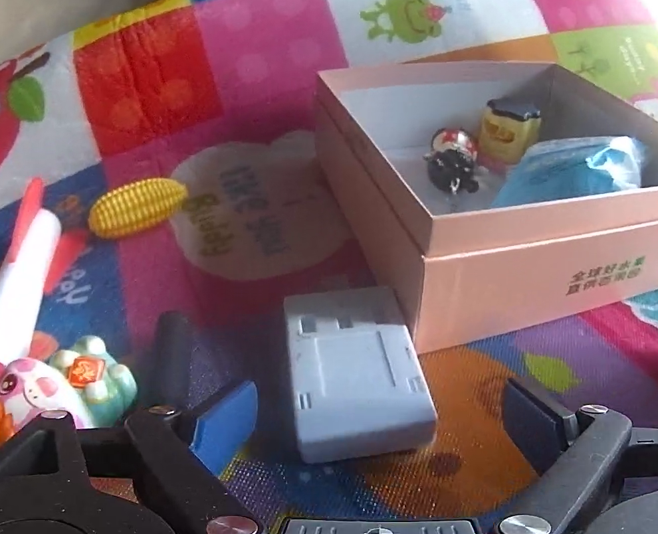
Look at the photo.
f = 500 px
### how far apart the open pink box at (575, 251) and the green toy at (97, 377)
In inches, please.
7.7 inches

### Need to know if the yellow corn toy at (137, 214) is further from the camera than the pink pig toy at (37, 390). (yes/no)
Yes

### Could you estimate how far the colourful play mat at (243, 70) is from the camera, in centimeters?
34.2 centimeters

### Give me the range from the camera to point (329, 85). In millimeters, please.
318 millimeters

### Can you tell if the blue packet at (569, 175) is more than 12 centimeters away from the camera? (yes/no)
Yes

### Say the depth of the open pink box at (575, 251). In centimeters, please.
19.0 centimeters

